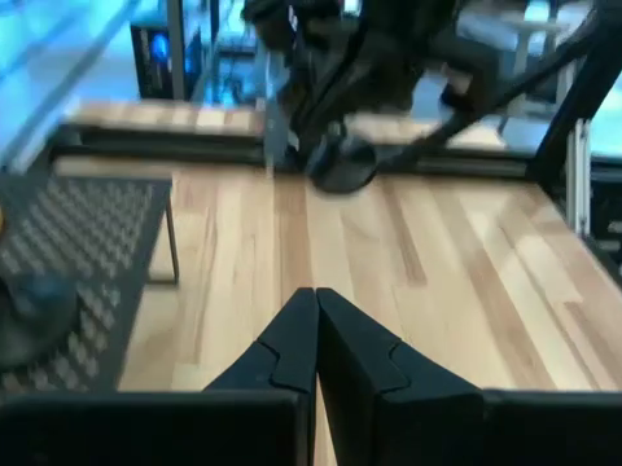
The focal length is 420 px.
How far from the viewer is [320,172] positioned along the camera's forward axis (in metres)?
0.340

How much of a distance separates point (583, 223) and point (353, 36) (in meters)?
0.462

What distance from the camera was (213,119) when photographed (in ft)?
2.344

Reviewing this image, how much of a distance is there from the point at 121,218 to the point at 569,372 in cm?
43.9

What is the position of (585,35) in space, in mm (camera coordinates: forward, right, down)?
(527, 327, -237)

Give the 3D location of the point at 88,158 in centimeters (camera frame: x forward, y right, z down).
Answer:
(59.6, -32.9, -11.0)

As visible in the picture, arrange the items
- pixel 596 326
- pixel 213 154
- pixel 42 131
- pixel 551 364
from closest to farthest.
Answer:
pixel 551 364
pixel 596 326
pixel 213 154
pixel 42 131

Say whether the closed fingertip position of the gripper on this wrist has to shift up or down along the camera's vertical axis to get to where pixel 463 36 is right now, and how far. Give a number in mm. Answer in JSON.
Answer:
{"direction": "up", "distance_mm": 151}

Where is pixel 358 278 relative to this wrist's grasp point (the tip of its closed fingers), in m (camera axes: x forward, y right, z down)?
(0.375, 0.051, 0.032)

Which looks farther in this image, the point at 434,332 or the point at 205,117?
the point at 205,117

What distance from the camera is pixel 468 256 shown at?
0.535 meters

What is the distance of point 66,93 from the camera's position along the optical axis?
8.371 ft

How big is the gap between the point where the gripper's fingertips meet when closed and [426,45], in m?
0.245

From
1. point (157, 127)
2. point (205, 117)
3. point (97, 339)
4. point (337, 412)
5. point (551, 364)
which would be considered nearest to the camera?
point (337, 412)

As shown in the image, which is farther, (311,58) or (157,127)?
(157,127)

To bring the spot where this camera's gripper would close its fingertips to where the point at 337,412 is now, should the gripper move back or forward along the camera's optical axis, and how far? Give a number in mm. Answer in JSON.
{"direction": "back", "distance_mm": 27}

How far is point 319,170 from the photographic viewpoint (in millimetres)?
341

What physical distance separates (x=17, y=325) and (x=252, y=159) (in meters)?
0.448

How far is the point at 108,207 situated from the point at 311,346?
297 mm

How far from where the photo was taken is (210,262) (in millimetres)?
477

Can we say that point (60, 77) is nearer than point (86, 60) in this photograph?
Yes

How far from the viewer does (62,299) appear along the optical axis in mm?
241

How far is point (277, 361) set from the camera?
0.218ft

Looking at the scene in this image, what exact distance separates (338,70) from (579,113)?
44.4 cm

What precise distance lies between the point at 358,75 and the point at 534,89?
367 millimetres

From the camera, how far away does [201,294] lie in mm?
442

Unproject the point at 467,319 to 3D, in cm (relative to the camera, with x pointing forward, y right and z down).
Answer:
(46.0, 16.5, 9.2)
